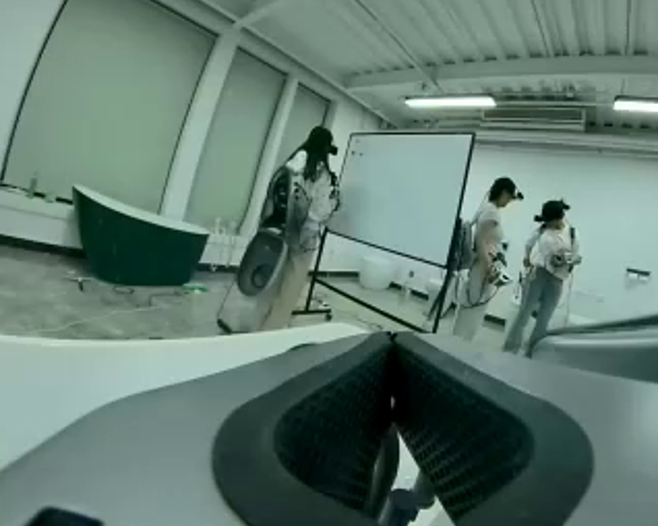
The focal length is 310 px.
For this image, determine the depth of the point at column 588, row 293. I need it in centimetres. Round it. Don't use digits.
three hundred ninety-eight centimetres
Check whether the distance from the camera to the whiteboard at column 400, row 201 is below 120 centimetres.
no
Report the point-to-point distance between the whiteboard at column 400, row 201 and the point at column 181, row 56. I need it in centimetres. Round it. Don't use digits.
three hundred fifty-eight centimetres
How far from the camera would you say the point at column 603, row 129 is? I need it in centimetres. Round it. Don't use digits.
three hundred sixty-nine centimetres
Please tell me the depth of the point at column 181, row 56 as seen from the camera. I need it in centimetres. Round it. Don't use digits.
three hundred fifty-nine centimetres
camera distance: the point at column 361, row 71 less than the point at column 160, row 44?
no
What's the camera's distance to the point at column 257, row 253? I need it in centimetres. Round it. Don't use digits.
two hundred sixty-nine centimetres
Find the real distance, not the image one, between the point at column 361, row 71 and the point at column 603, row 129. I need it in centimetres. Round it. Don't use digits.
four hundred forty-four centimetres
